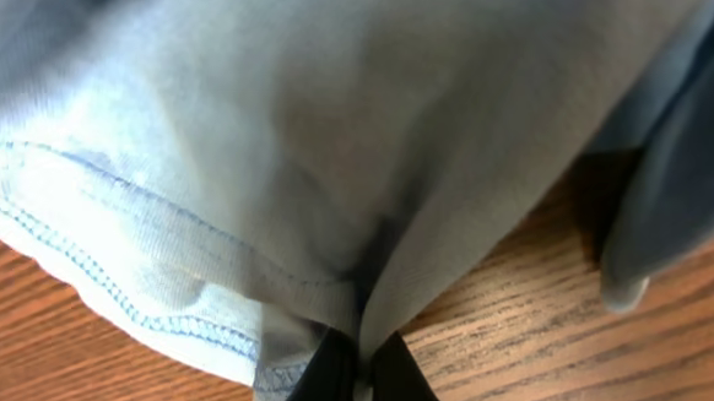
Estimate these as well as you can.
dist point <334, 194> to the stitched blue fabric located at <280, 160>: 1.4 cm
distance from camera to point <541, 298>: 9.0 cm
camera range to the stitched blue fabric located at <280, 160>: 8.4 cm
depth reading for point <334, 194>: 8.5 cm
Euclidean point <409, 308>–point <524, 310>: 2.7 cm
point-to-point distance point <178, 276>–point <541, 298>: 8.6 cm
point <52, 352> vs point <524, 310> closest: Point <524, 310>
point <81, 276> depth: 10.6 cm
